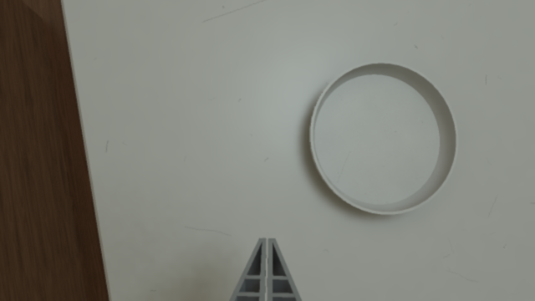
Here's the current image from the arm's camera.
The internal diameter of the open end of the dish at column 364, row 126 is 0.087m.
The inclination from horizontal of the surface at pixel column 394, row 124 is 0 deg.
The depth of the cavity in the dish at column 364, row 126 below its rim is 0.010m.
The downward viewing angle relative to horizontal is 82 deg.
